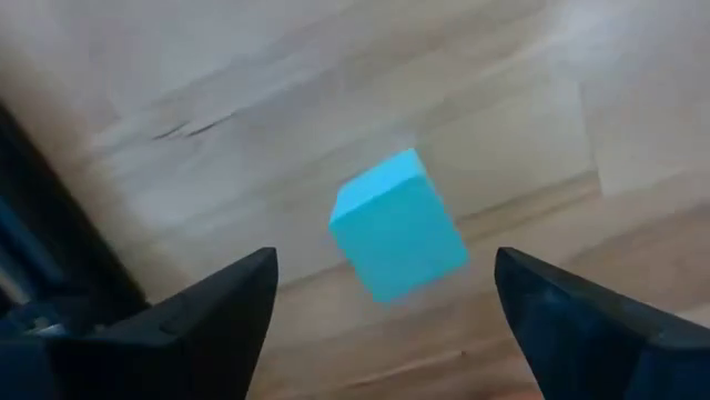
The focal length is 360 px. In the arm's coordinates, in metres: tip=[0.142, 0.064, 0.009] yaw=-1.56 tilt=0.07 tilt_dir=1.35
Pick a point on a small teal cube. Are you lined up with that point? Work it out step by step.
Small teal cube: at (393, 198)
Where the gripper would land: (389, 231)
Gap right in the image ≈ 0.000 m
Gap up in the image ≈ 0.023 m
Image right, in the arm's axes = (cos(yaw), sin(yaw)) = (cos(-1.56), sin(-1.56)) = (0.011, -1.000)
Image up, in the arm's axes = (-sin(yaw), cos(yaw)) = (1.000, 0.011)
Move = gap right · image right + gap up · image up = 0.000 · (0.011, -1.000) + 0.023 · (1.000, 0.011) = (0.023, 0.000) m
New position = tip + move = (0.142, 0.064) + (0.023, 0.000) = (0.165, 0.064) m
Distance to move = √(0.023² + 0.000²) = 0.023 m
Lined up (within 0.02 m)? 0.023 ≥ 0.02, so no
